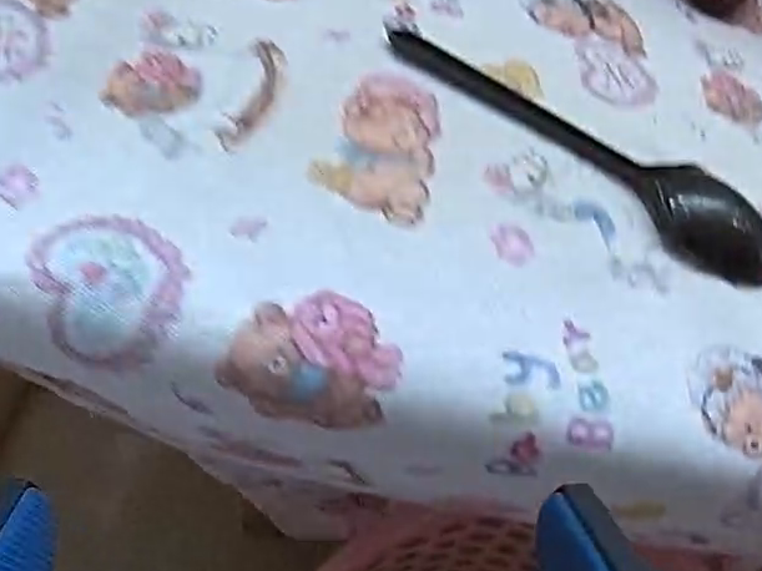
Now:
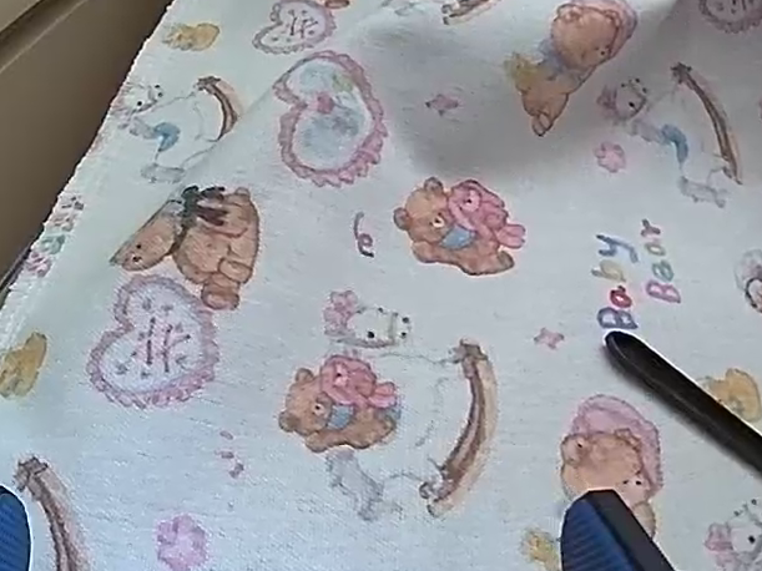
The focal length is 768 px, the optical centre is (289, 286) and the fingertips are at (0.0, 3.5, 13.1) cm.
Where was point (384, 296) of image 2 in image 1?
[194, 13]
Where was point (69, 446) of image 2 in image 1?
out of view
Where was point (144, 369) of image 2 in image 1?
out of view
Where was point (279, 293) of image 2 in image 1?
[103, 9]
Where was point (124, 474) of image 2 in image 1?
out of view
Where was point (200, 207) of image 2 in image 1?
out of view
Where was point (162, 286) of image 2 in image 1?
[7, 5]
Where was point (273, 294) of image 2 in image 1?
[98, 10]
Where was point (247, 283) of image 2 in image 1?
[76, 1]
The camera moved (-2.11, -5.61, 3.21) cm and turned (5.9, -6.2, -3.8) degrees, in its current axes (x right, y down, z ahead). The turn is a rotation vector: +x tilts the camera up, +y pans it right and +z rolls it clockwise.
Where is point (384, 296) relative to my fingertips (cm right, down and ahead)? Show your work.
Match in image 1: (194, 13)
Lens distortion: too large to triangulate
Estimated depth ≈ 17.3 cm
Right of the camera = (x − centre x) × depth / focal length = (384 − 289) × 17.3 / 768 = 2.1 cm
Down from the camera = (y − centre y) × depth / focal length = (296 − 286) × 17.3 / 768 = 0.2 cm
Offset = (right, down, depth) − fingertips = (2.1, 0.2, 17.3) − (0.0, 3.5, 13.1) = (2.1, -3.3, 4.2) cm
Between the fingers? no
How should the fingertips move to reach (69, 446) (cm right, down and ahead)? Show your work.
Match in image 1: out of view, so can't triangulate
Estimated depth ≈ 14.0 cm
Right of the camera ≈ -4.2 cm
Down from the camera ≈ 3.1 cm
Offset = (right, down, depth) − fingertips = (-4.2, 3.1, 14.0) − (0.0, 3.5, 13.1) = (-4.2, -0.4, 0.9) cm
Between the fingers? maybe
